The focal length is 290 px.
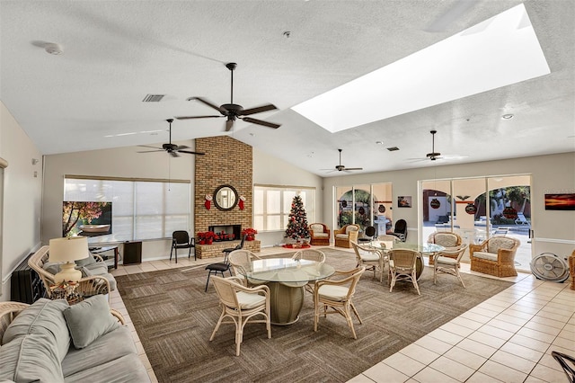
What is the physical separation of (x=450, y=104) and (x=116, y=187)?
7.94 m

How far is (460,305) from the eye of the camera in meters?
4.60

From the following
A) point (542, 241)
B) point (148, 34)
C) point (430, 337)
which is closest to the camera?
point (148, 34)

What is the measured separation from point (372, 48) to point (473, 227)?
6761mm

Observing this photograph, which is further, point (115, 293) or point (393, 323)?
point (115, 293)

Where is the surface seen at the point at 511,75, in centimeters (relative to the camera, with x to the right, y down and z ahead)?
(321, -165, 410)

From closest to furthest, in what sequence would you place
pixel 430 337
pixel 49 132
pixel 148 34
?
pixel 148 34
pixel 430 337
pixel 49 132

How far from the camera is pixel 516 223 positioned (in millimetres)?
7039

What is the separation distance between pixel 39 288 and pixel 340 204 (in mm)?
9432

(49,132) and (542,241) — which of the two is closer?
(49,132)

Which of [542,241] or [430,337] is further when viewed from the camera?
[542,241]

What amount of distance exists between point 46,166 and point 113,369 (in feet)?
22.2

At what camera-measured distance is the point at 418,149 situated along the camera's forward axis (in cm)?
730

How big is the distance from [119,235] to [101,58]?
20.1 ft

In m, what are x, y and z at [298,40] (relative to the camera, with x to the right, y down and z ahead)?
(0.11, -1.46, 2.78)

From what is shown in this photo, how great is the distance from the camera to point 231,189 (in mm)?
9438

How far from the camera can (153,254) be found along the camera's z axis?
8055 mm

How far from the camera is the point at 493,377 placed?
2.70 metres

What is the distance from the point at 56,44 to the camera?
227cm

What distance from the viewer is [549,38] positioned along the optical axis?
10.1 feet

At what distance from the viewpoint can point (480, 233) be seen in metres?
7.65

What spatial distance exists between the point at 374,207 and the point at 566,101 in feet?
21.5

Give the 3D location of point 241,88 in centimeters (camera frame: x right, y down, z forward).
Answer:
(-63, -141, 393)
